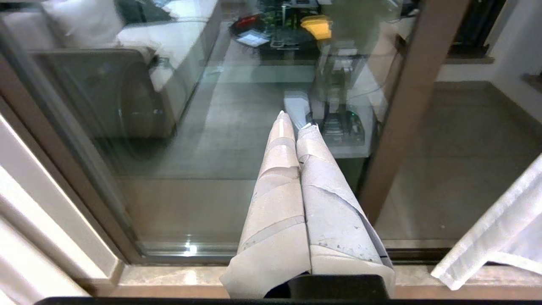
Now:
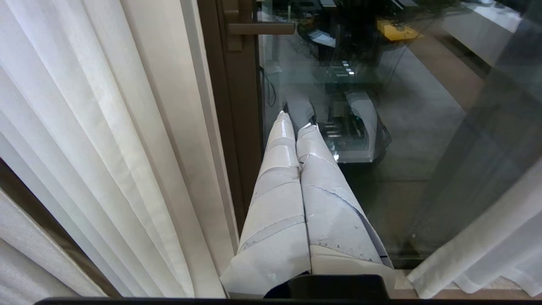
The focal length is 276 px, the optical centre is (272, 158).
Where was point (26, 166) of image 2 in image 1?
out of view
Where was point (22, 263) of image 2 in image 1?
out of view
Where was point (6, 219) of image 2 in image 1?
out of view
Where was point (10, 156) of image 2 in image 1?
out of view
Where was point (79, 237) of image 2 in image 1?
out of view
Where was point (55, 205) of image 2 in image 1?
out of view
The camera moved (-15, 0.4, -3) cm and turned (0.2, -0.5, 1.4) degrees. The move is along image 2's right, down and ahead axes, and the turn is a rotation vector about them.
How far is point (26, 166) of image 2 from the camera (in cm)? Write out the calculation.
In image 1: out of view, so can't triangulate
Depth ≈ 42.3 cm
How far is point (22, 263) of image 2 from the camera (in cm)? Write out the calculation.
In image 1: out of view, so can't triangulate
Depth ≈ 60.6 cm
